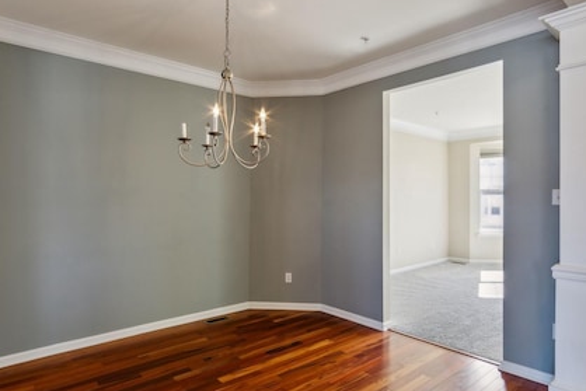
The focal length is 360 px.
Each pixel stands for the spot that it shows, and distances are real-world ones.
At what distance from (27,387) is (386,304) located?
3055mm

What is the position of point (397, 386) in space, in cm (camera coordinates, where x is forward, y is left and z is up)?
(255, -74, -135)

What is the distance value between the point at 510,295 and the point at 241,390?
2137 millimetres

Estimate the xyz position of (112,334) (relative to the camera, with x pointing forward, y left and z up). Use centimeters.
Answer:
(333, 167, -129)

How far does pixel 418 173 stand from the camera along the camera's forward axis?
23.0 feet

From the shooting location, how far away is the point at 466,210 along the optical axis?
293 inches

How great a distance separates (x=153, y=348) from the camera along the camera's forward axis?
3.17m

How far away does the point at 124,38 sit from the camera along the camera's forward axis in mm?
3157

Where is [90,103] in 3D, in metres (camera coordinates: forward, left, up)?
(3.25, 1.83, 0.84)

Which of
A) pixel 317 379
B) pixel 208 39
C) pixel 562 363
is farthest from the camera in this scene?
pixel 208 39

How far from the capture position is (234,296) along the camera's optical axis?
13.8ft

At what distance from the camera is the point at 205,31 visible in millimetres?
2993

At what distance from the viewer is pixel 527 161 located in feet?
8.89

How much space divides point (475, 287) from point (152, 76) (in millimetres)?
5101

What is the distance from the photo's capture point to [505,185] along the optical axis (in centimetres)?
283

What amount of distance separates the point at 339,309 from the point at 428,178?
4193mm

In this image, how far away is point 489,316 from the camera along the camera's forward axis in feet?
13.1

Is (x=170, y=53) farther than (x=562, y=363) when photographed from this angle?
Yes

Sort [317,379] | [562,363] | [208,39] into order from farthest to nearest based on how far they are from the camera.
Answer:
[208,39]
[317,379]
[562,363]

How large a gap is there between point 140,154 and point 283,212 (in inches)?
67.0

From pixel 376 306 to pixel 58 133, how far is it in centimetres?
338

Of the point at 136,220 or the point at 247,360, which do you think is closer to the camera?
the point at 247,360

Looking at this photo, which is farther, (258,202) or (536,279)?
(258,202)
